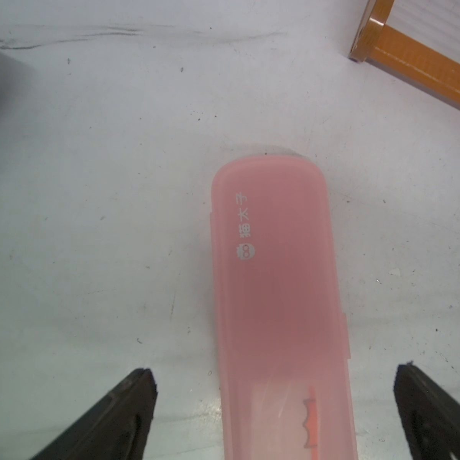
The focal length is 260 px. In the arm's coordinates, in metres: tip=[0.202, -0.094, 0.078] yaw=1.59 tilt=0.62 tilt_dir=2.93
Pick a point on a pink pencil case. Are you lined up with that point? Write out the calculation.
Pink pencil case: pixel (276, 299)
Where the gripper would land, going straight down: (249, 335)
Error right in the picture: about 0.016 m
Error up in the picture: about 0.020 m
Picture right, in the arm's axes = (cos(yaw), sin(yaw)) = (cos(1.59), sin(1.59)) = (-0.019, 1.000)
Picture up, in the arm's axes = (-sin(yaw), cos(yaw)) = (-1.000, -0.019)
Move = error right * picture right + error up * picture up = 0.016 * (-0.019, 1.000) + 0.020 * (-1.000, -0.019) = (-0.020, 0.016) m
New position = tip + move = (0.202, -0.094) + (-0.020, 0.016) = (0.182, -0.078) m
Length of the move = sqrt((-0.020)^2 + 0.016^2) = 0.026 m
Lined up (within 0.02 m)? 0.026 >= 0.02, so no
